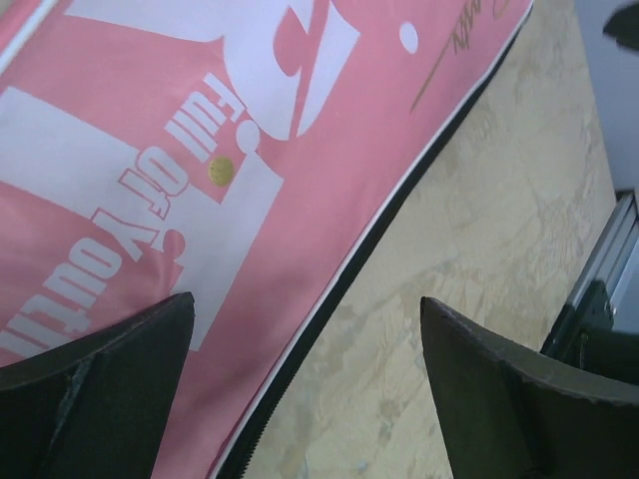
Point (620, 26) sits 19.7 centimeters from the camera.
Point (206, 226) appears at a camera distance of 15.4 centimeters.
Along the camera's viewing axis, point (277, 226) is 17.8 centimeters out.
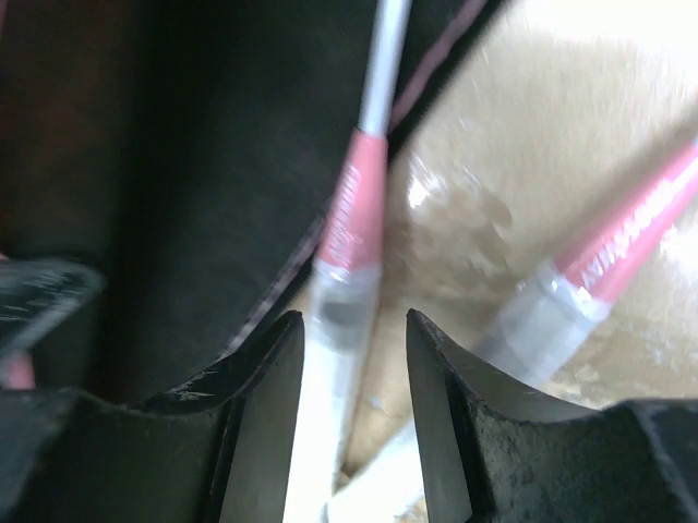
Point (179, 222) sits 19.0 centimeters from the camera.
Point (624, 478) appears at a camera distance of 3.4 centimeters.
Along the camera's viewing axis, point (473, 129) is 13.6 centimeters out.
